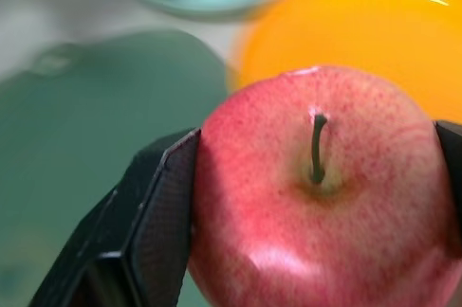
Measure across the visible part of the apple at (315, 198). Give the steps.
Physical size ≈ 5.9 cm
Edge pixels: (194, 198), (452, 198)
Size in pixels = 452 - 194 = 258 px
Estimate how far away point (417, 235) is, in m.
0.077
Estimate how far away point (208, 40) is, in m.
0.299
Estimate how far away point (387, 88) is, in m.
0.101
